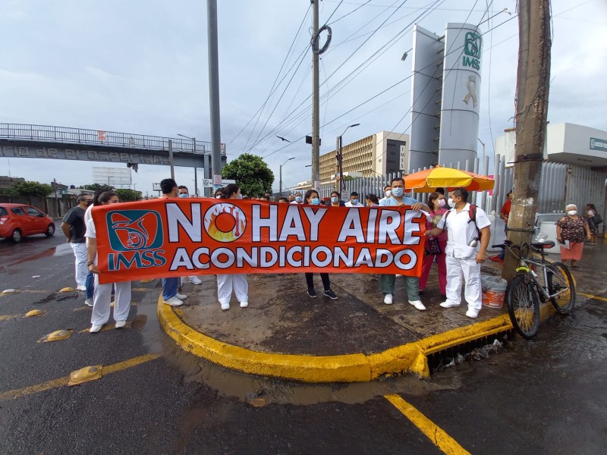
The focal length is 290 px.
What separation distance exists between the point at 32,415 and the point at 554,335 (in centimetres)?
539

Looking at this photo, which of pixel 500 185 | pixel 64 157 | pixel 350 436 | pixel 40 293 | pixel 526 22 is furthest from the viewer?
pixel 64 157

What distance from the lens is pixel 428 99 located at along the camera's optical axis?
1418cm

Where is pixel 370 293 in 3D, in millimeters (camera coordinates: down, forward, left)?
(1060, 4664, -1072)

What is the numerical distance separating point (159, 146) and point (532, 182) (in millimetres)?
33225

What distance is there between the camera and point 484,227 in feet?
12.3

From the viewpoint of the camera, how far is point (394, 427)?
2.14 metres

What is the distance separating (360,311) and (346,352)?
3.59 feet

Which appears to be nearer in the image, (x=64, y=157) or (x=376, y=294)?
(x=376, y=294)

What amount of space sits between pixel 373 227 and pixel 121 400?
3.44m

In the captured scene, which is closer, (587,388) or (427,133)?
(587,388)

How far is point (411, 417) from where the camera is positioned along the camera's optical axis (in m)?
2.23

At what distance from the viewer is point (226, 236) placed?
4.08 meters

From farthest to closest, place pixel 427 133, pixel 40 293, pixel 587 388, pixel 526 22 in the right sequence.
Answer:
1. pixel 427 133
2. pixel 40 293
3. pixel 526 22
4. pixel 587 388

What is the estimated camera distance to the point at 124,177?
72.1m

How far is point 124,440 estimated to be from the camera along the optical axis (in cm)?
202

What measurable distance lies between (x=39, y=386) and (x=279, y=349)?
7.08 feet

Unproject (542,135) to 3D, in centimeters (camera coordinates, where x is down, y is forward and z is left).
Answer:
(-132, 418, -341)

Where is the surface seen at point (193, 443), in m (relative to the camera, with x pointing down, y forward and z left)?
(1.47, 1.99, 0.75)

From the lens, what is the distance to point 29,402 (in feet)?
7.89

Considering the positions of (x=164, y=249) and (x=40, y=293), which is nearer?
(x=164, y=249)

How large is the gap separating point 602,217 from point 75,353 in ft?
63.3

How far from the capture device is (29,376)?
2.76 meters
